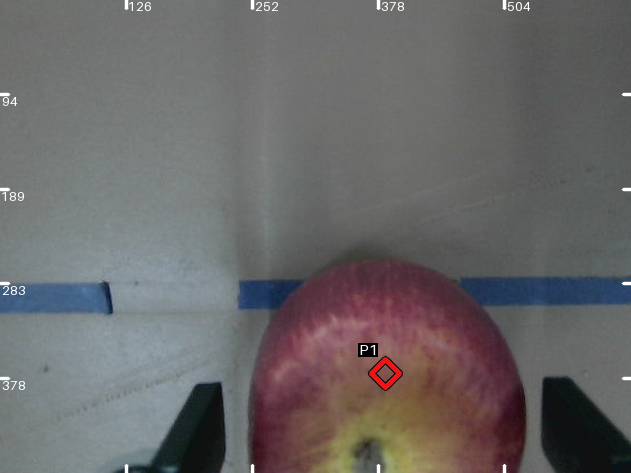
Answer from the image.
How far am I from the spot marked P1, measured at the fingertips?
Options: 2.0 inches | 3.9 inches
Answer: 2.0 inches
